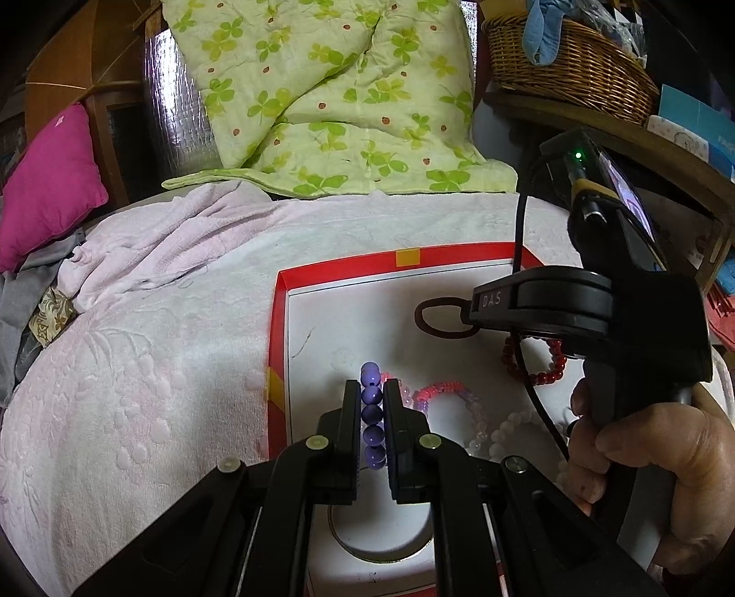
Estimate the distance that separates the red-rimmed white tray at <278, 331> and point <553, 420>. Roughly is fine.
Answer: 22 centimetres.
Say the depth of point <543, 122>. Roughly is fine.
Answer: 50 centimetres.
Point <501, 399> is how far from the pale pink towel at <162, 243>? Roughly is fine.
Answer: 46 centimetres.
